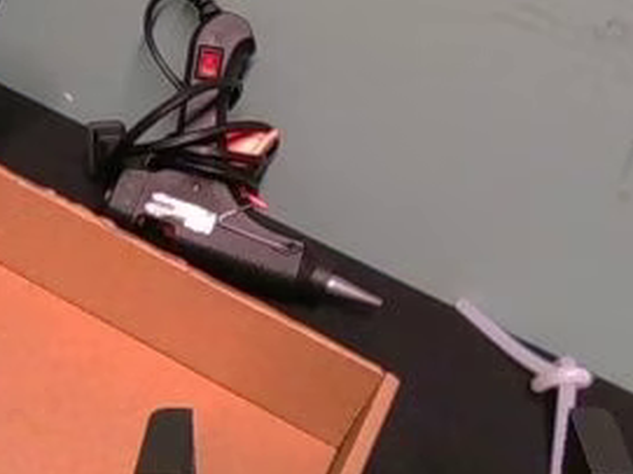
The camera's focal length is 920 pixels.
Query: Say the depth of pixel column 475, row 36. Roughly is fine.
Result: about 38 cm
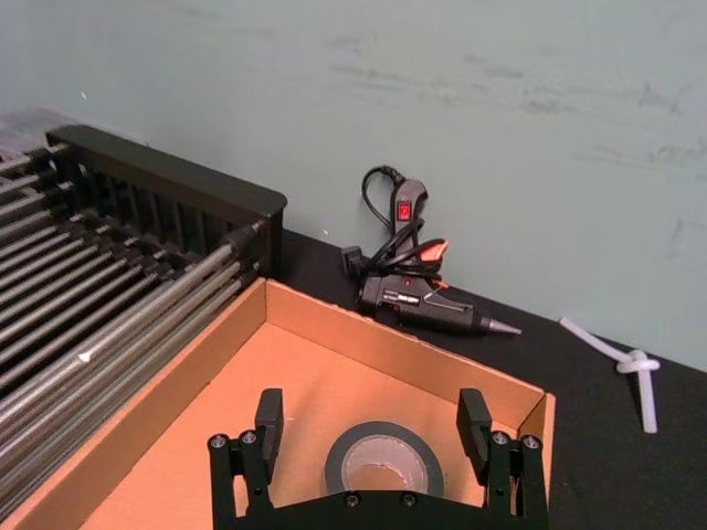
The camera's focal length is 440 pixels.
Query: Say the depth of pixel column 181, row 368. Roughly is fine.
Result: about 24 cm
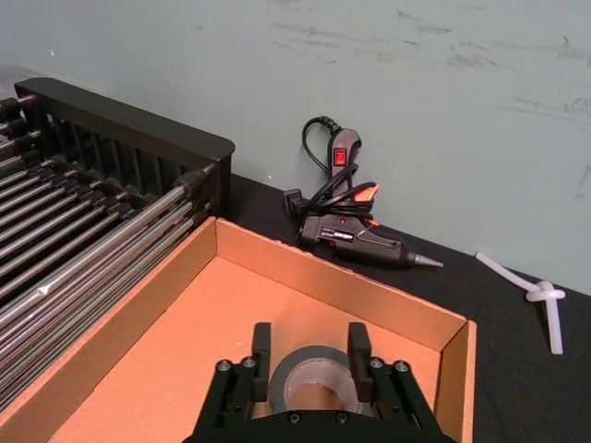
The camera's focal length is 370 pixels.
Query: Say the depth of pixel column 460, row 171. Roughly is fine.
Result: about 30 cm
